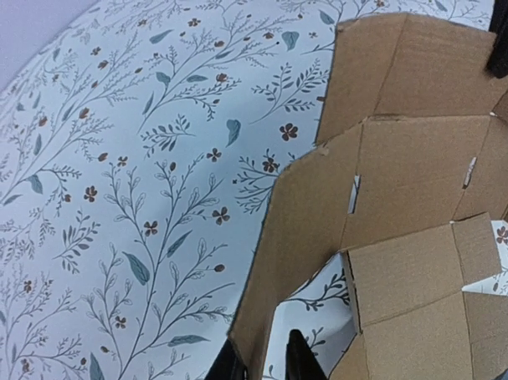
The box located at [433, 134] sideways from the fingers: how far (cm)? Probably 9.8 cm right.
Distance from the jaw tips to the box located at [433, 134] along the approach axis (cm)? Approx. 8.5 cm.
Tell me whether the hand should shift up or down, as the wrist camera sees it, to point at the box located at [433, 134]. Direction: up.
